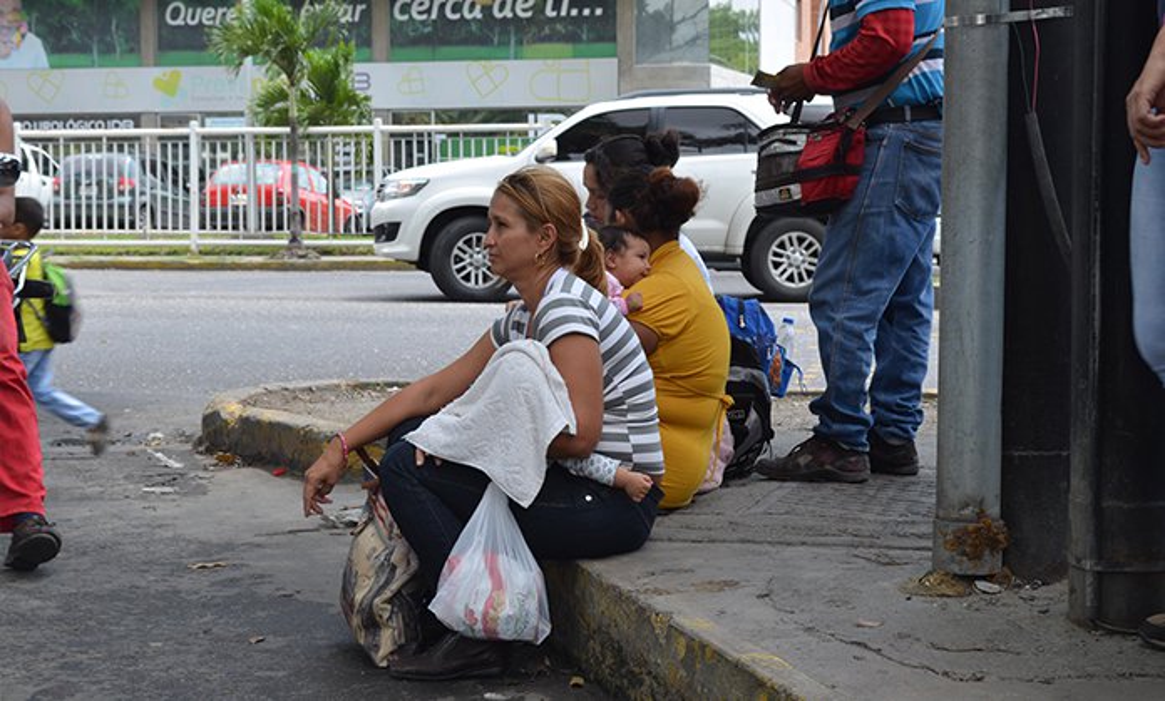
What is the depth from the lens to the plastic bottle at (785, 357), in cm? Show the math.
Edges: (783, 316), (787, 393)
True span across the line of sight: about 29.3 cm
Span in pixels = sqrt((787 - 783)^2 + (393 - 316)^2) = 77 px
Focal length: about 1630 px
Depth = focal length * true span / span in pixels = 1630 * 29.3 / 77 = 620.2 cm
